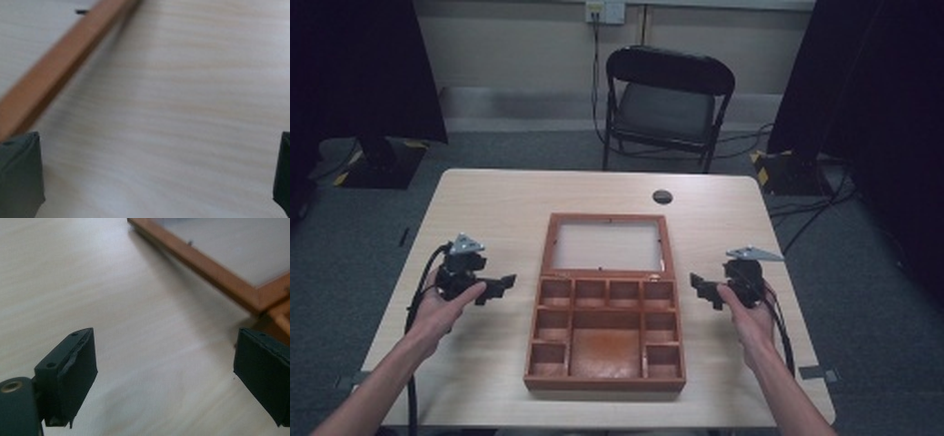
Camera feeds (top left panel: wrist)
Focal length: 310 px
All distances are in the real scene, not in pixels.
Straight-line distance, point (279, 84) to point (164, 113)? 7.1 cm.
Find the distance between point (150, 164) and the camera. 16.2 cm.
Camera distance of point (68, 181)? 16.0 cm.
